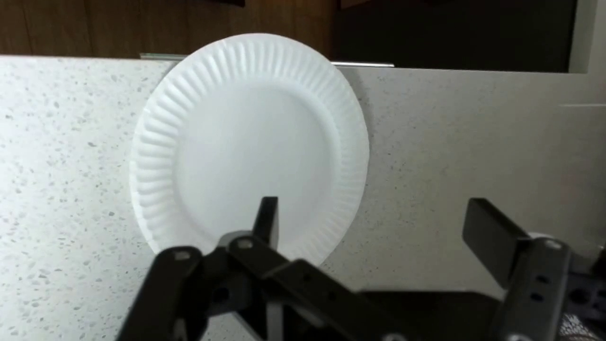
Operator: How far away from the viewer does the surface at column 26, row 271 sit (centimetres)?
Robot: The camera is 22.2 cm from the surface at column 26, row 271.
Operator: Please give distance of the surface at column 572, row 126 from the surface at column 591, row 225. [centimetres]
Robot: About 35.3 cm apart.
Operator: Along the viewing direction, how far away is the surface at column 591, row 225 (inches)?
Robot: It's 35.0 in away.
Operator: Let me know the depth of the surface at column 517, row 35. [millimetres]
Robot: Its depth is about 794 mm.
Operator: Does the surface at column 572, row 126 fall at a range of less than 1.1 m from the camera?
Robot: Yes
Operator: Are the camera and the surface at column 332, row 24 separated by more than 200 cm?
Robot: No
